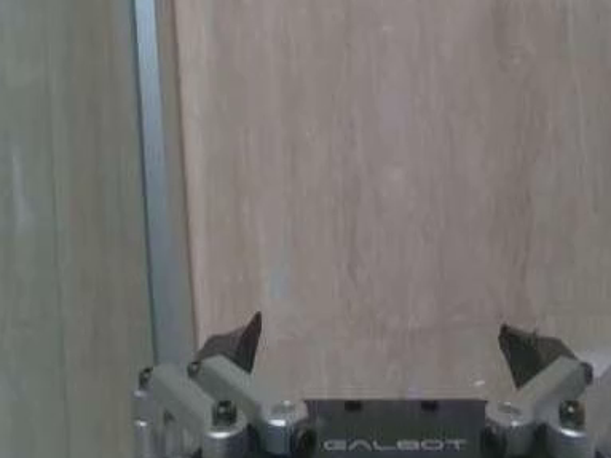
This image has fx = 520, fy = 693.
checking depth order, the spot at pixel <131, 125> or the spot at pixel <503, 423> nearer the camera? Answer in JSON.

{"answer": "spot at pixel <503, 423>"}

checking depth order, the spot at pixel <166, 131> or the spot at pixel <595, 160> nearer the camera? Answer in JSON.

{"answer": "spot at pixel <595, 160>"}

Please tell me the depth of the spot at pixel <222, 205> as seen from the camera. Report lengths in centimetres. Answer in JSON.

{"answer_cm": 56.5}

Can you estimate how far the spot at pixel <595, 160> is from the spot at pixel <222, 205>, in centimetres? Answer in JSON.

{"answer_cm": 38.7}

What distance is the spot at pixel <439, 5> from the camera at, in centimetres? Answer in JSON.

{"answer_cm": 52.9}

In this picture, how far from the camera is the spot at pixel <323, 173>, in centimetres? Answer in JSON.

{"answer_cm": 54.6}

